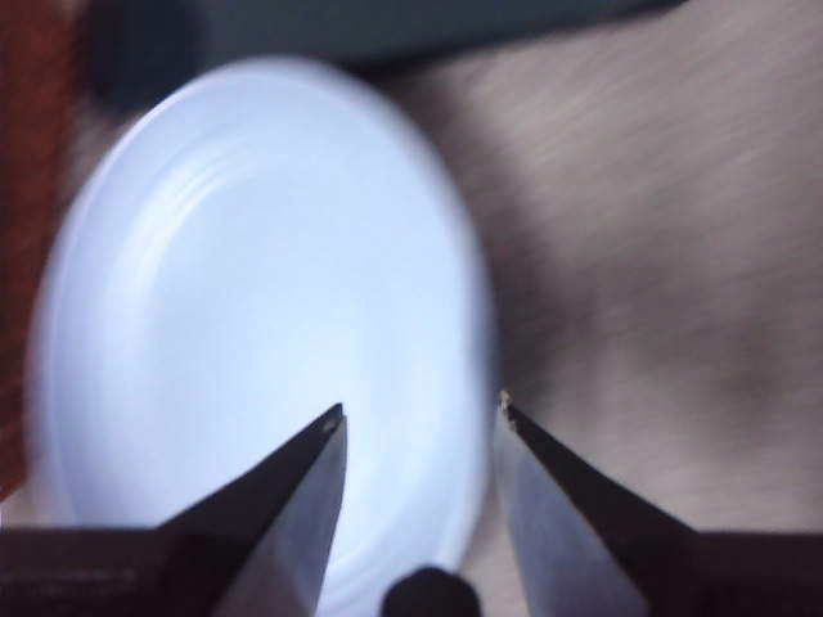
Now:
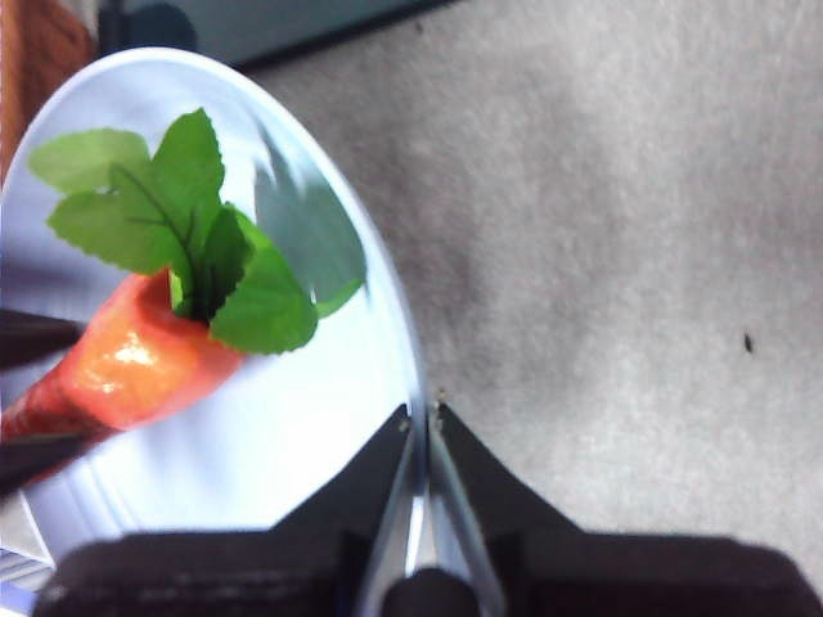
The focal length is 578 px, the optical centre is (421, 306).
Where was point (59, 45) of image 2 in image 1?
[28, 39]
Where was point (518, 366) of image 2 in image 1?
hidden
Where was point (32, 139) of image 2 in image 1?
out of view
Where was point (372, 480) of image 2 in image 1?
on the gripper
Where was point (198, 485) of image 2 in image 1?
out of view
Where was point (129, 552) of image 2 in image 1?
on the gripper
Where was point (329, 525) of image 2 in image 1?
on the gripper
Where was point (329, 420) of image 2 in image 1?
out of view
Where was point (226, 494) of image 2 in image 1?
out of view
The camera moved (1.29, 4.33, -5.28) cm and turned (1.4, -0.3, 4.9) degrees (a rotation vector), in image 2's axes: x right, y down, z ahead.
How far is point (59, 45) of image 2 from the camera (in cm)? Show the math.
Same point in image 1: (28, 39)
Lens distortion: small
Corrected for the turn = (28, 39) rotated by (-1.4, 0.3, -4.9) degrees = (16, 91)
Disparity in y = 91 - 45 = 46 px
Pixels from centre = 91 - 306 = -215 px
Depth = (focal length × move down - pixels from centre × move ahead) / disparity = (578 × 4.33 - (-215) × (-5.28)) / 46 = (2502.74 - 1135.2) / 46 = 1367.54 / 46 = 29.7 cm
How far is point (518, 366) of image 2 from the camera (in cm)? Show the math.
Same point in image 1: hidden, so can't triangulate
Estimated depth ≈ 20.9 cm
